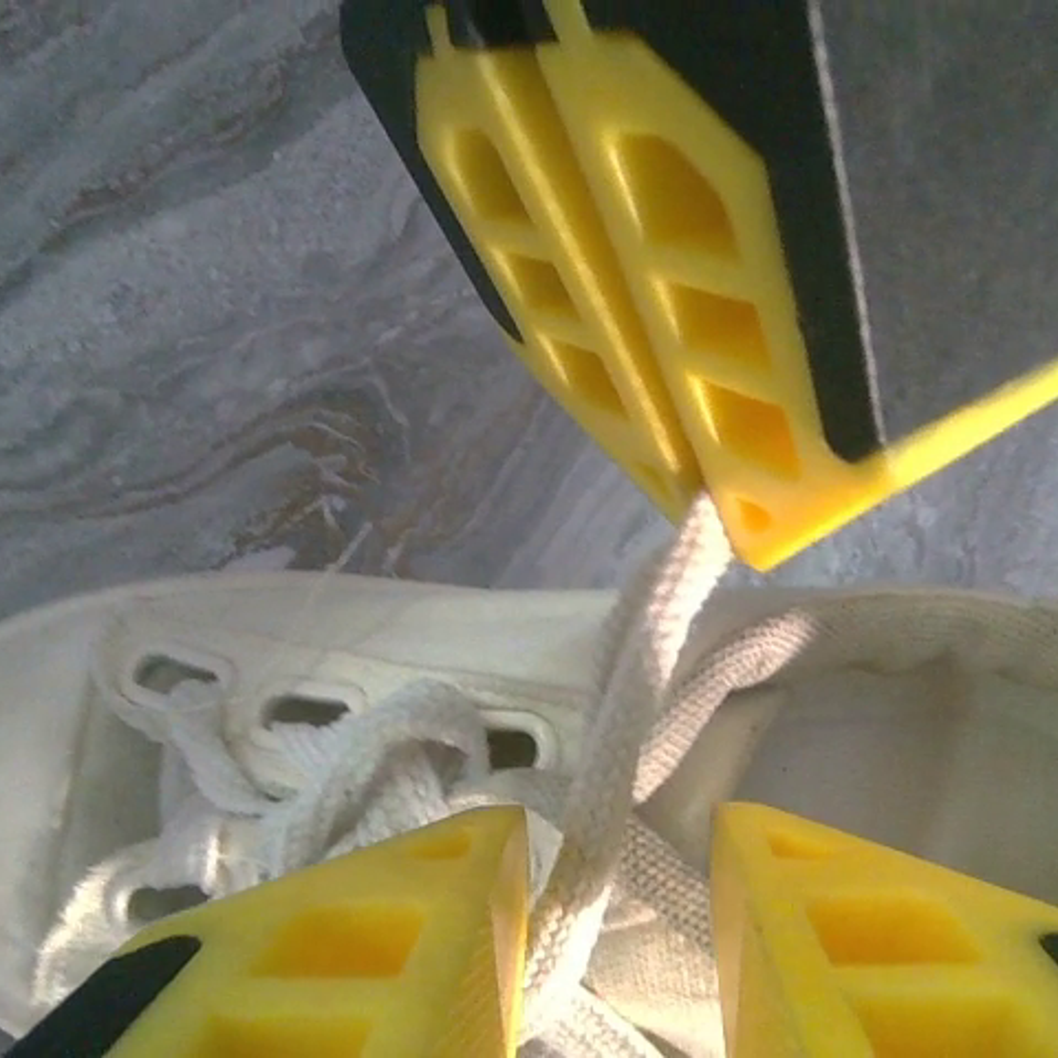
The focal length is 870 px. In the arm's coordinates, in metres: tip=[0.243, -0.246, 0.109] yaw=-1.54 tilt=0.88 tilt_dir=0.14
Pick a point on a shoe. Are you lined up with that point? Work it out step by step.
Shoe: at (137, 750)
Where the gripper would land, going straight down: (618, 855)
Error right in the image ≈ -0.091 m
Error up in the image ≈ 0.020 m
Image right, in the arm's axes = (cos(yaw), sin(yaw)) = (cos(-1.54), sin(-1.54)) = (0.031, -1.000)
Image up, in the arm's axes = (-sin(yaw), cos(yaw)) = (1.000, 0.031)
Move = error right × image right + error up × image up = -0.091 × (0.031, -1.000) + 0.020 × (1.000, 0.031) = (0.017, 0.092) m
Goal = tip + move = (0.243, -0.246) + (0.017, 0.092) = (0.260, -0.154) m
Length of the move = √(0.017² + 0.092²) = 0.094 m
Lined up (within 0.02 m)? 0.094 ≥ 0.02, so no
